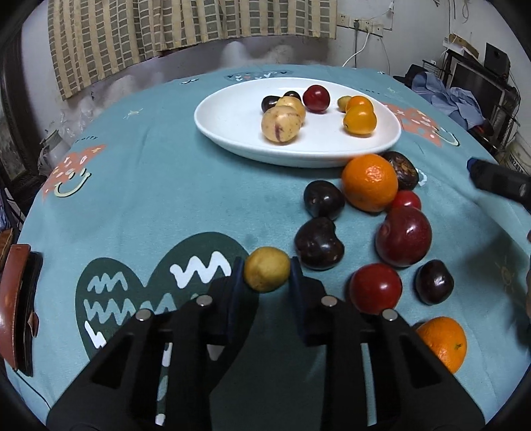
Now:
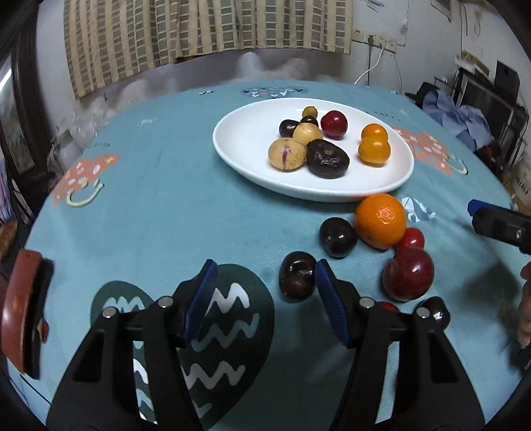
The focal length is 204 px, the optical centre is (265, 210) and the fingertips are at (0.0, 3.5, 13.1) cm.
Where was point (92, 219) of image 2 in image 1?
[78, 205]
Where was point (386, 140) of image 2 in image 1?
[371, 110]
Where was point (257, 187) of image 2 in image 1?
[239, 158]
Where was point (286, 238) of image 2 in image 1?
[270, 204]
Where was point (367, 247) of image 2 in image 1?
[357, 211]
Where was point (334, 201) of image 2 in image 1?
[319, 166]
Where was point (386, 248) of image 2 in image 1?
[377, 211]
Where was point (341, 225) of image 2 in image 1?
[326, 187]
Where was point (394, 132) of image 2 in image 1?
[379, 104]
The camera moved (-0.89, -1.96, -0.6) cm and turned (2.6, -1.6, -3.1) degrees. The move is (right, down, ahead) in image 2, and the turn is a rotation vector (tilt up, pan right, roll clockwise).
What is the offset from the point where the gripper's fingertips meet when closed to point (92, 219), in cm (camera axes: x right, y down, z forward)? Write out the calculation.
Same point in image 1: (78, 205)
Lens distortion: too large to triangulate
Depth ≈ 17.2 cm
Right of the camera ≈ -20.0 cm
Down from the camera ≈ 1.0 cm
Offset = (right, down, depth) - fingertips = (-20.0, 1.0, 17.2) - (0.0, 3.5, 13.1) = (-20.0, -2.5, 4.1) cm
Is that point where the fingertips would close? no
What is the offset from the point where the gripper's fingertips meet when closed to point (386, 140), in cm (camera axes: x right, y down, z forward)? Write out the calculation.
Same point in image 1: (371, 110)
Lens distortion: too large to triangulate
Depth ≈ 20.9 cm
Right of the camera ≈ 15.0 cm
Down from the camera ≈ -8.8 cm
Offset = (right, down, depth) - fingertips = (15.0, -8.8, 20.9) - (0.0, 3.5, 13.1) = (15.0, -12.3, 7.8) cm
Is that point where the fingertips would close? no
